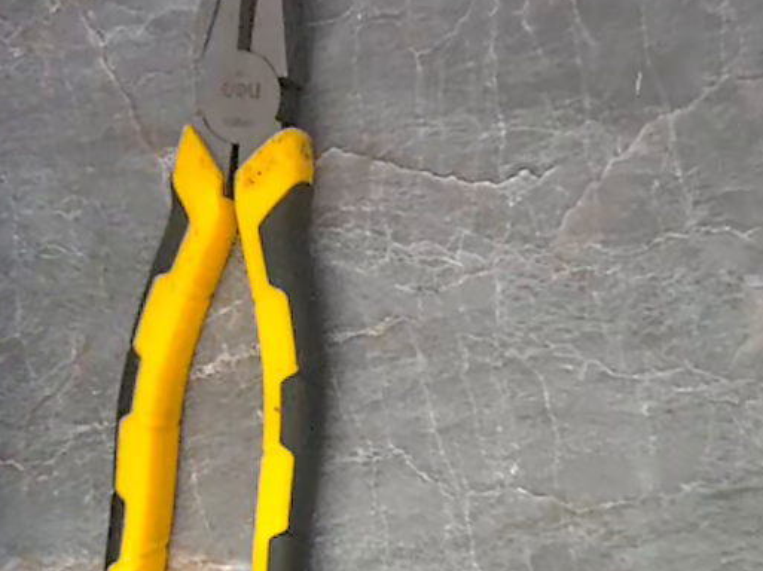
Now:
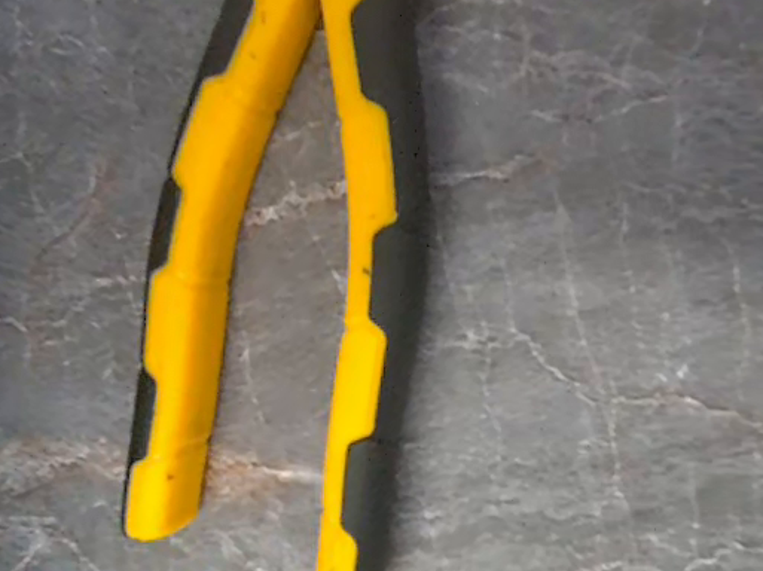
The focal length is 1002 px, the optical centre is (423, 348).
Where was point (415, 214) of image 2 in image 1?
[313, 365]
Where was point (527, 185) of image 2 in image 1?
[394, 339]
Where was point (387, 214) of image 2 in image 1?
[290, 367]
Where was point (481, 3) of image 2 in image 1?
[355, 211]
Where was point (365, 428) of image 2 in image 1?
[282, 526]
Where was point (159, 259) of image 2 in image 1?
[126, 408]
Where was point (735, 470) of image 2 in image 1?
[557, 540]
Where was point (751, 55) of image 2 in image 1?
[544, 240]
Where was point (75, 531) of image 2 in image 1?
out of view
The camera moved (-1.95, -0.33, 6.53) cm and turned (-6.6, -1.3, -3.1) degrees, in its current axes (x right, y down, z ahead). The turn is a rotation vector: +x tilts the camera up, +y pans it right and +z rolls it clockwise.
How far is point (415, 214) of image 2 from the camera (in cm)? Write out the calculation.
In image 1: (313, 365)
Lens distortion: small, but non-square pixels can throw off triangulation
Estimated depth: about 17.6 cm
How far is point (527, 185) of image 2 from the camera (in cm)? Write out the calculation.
In image 1: (394, 339)
Lens distortion: small, but non-square pixels can throw off triangulation
Estimated depth: about 18.4 cm
